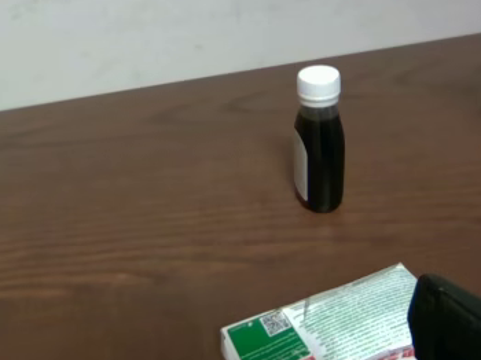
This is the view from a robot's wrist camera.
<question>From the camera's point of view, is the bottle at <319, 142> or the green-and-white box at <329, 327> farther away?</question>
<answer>the bottle</answer>
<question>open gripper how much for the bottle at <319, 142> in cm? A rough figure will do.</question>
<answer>around 4 centimetres</answer>
